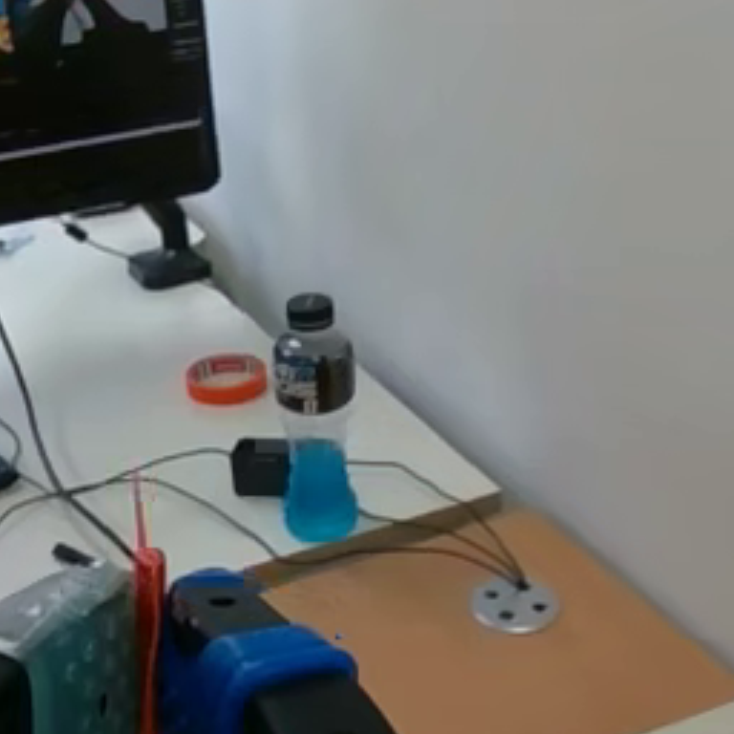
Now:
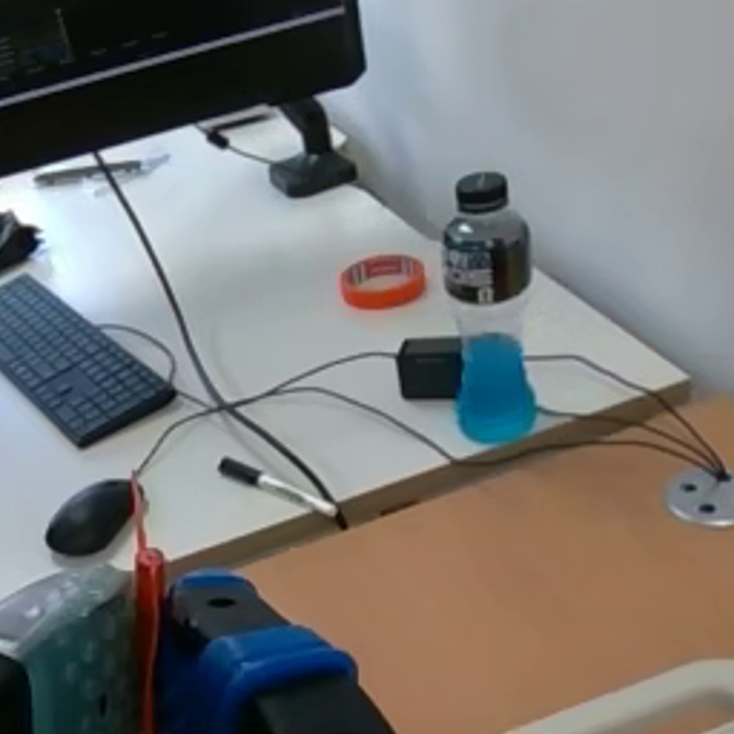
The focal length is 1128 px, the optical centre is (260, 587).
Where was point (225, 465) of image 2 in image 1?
[58, 551]
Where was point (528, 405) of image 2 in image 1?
[351, 508]
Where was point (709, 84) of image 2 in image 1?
[519, 228]
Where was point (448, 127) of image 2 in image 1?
[298, 236]
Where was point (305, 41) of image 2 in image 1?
[163, 147]
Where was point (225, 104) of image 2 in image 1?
[84, 200]
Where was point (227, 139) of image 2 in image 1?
[86, 231]
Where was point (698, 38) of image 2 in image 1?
[510, 187]
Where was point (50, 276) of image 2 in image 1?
out of view
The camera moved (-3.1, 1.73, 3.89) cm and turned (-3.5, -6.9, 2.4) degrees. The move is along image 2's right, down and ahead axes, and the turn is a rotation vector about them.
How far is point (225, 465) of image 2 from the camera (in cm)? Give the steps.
Same point in image 1: (58, 551)
Lens distortion: small
Without the rotation = (58, 551) rotated by (3.5, 6.9, -2.4) degrees = (193, 488)
Parallax in x = 193 - 225 = -32 px
Pixels from centre = 193 - 260 = -67 px
Depth = (focal length * move right - pixels from centre * move ahead) / parallax = (1128 * (-3.1) - (-67) * 3.89) / (-32) = (-3496.8 - (-260.63)) / (-32) = -3236.17 / (-32) = 101.1 cm
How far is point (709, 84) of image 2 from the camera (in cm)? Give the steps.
Same point in image 1: (519, 228)
Lens distortion: too large to triangulate
Estimated depth ≈ 87.4 cm
